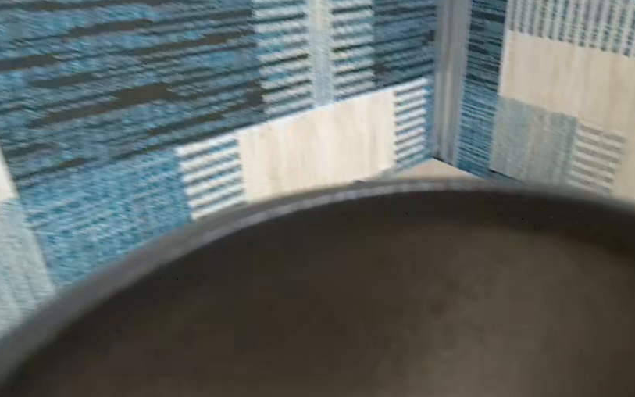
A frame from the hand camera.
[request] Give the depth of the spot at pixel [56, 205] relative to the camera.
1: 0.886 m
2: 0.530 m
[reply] 2: 0.530 m
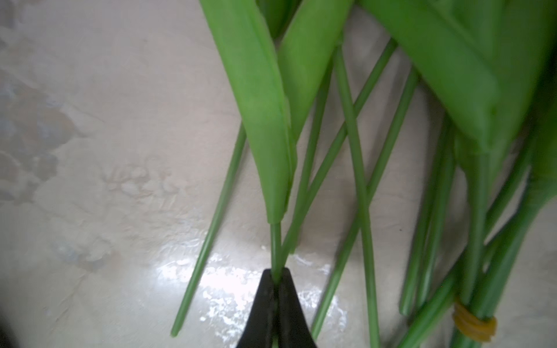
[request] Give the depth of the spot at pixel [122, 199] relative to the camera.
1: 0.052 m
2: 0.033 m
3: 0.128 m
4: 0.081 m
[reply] 3: 0.128 m
